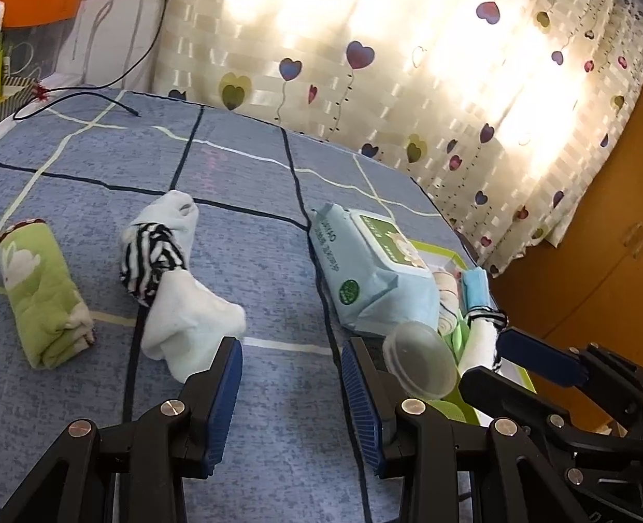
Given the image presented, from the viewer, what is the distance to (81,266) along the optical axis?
20.3 centimetres

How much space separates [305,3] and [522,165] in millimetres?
779

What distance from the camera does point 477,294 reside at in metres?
0.382

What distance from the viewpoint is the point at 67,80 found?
0.425 m

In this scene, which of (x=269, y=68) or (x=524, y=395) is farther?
(x=269, y=68)

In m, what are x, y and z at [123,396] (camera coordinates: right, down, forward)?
(-0.124, 0.087, 0.161)

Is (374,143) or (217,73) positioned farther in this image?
(374,143)

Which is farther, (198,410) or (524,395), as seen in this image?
(524,395)

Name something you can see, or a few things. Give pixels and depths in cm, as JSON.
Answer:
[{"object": "pale sock", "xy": [177, 212], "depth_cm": 24.1}, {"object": "blue checked bench", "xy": [239, 160], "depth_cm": 42.9}]

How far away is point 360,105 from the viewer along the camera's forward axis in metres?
0.671

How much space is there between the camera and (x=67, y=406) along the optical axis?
13.4 cm

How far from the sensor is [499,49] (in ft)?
1.793

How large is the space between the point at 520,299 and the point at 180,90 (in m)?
1.226

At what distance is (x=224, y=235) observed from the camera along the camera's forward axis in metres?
0.308

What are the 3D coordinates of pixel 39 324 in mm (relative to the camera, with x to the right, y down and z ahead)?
(-169, 38, 133)

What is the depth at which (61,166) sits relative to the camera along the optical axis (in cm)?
25.7

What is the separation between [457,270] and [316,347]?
0.903ft

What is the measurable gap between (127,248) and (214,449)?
0.158 metres
